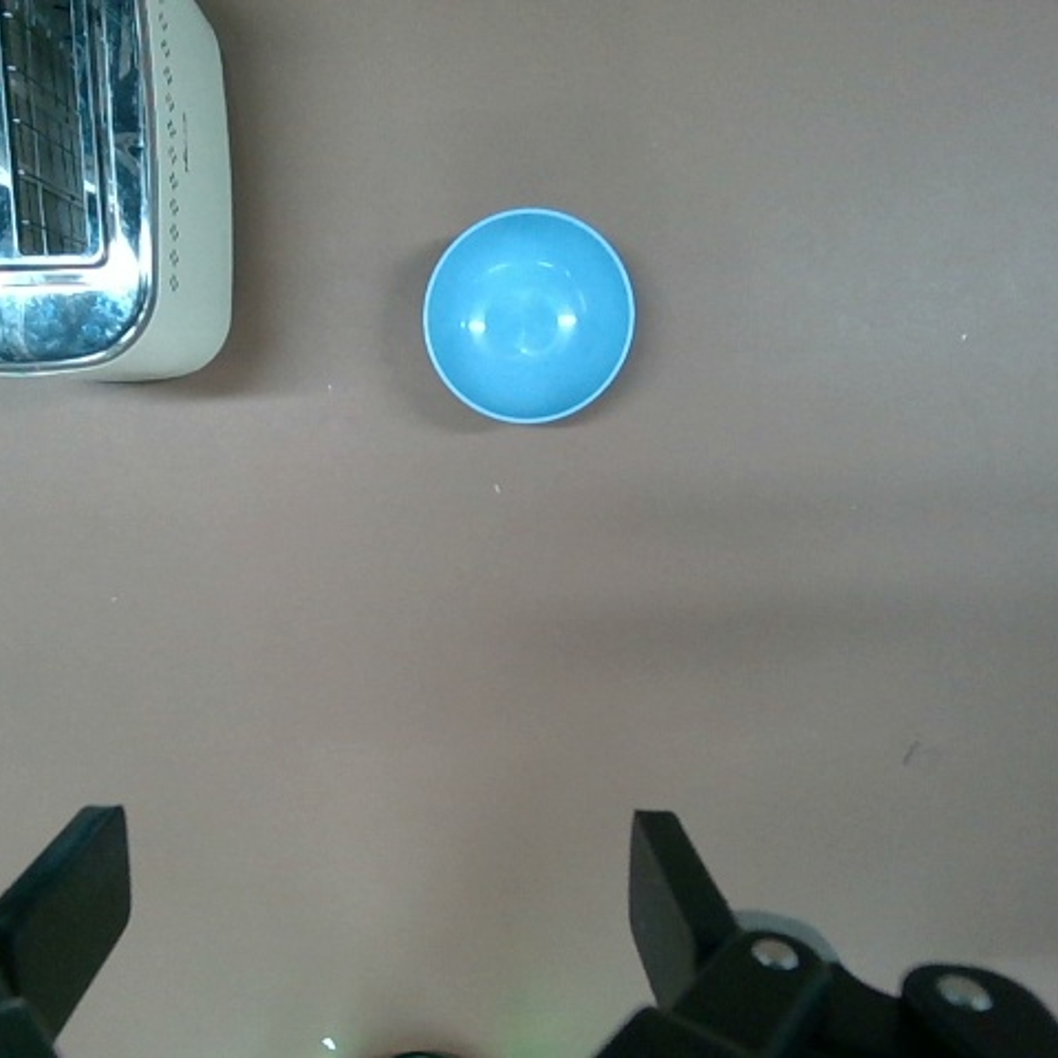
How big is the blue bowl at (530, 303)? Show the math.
Actual size ~ 13.5 cm
Edge pixels: (529, 210), (529, 422)
Size in pixels = 422 - 210 = 212 px
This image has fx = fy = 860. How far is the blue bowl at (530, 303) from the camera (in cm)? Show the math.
Distance from the camera = focal length * actual size / size in pixels = 860 * 13.5 / 212 = 54.8 cm
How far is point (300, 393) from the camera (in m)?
0.613
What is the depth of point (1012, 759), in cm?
64.1
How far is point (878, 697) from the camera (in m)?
0.636
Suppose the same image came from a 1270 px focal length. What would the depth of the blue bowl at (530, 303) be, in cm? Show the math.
Distance from the camera = focal length * actual size / size in pixels = 1270 * 13.5 / 212 = 80.9 cm
